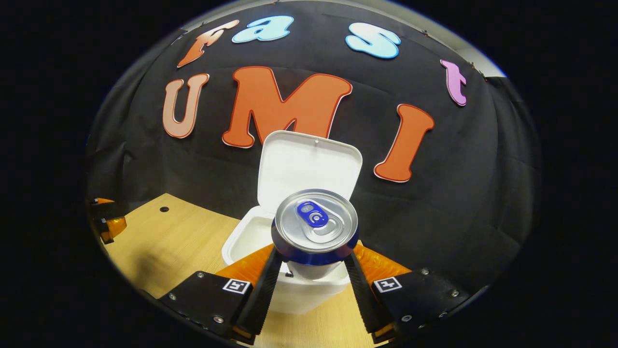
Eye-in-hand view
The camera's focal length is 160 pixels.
> I need to know if the point at x=339, y=172 is closer than 44 centimeters to the camera.
Yes
> Now find how far the point at x=199, y=147 is from the point at x=390, y=134. Roughly is fine.
About 65 centimeters
> Say the depth of the point at x=246, y=276. Roughly is fine.
About 8 centimeters
